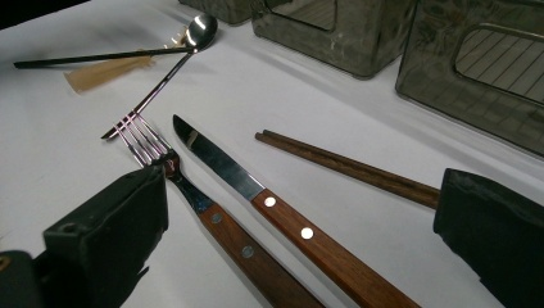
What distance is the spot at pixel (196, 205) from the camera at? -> 0.16 m.
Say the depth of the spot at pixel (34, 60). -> 0.34 m.
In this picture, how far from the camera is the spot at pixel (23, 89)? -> 0.29 m.
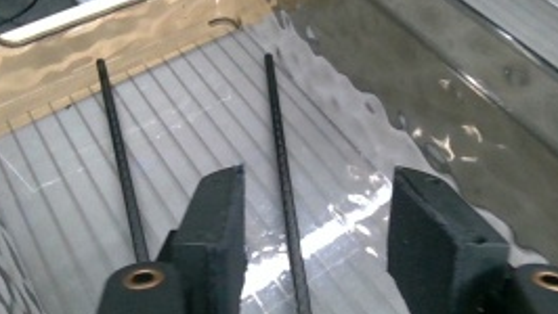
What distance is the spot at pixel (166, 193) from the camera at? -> 0.20 m.
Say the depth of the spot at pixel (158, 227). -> 0.19 m.
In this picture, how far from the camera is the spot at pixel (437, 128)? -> 0.17 m.
